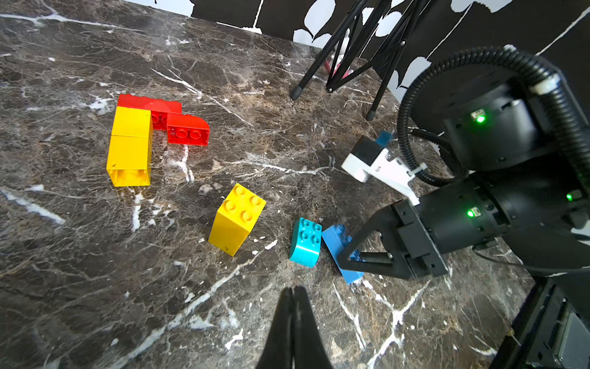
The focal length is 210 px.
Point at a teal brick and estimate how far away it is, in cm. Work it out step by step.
Pixel: (305, 238)
Opposite edges: (292, 240), (320, 244)
Apparent span = √((320 - 292)² + (244 - 240)²) = 28 px
Physical span ≈ 3.5 cm
Depth = focal length × physical span / apparent span = 210 × 3.5 / 28 = 26.2 cm
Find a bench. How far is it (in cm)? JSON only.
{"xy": [95, 271], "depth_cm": 17.7}
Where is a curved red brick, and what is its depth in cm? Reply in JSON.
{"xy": [187, 128], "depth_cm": 25.9}
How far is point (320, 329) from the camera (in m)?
0.228
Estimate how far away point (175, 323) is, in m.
0.181
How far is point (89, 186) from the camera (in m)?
0.206
